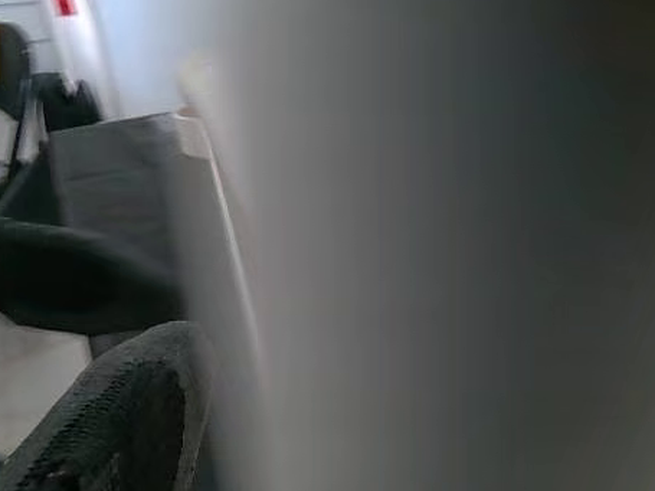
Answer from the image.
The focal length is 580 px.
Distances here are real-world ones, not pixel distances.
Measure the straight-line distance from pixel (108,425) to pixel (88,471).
0.6cm
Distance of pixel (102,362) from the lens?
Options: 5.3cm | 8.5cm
8.5cm
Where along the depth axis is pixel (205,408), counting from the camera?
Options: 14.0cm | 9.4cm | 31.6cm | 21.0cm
9.4cm
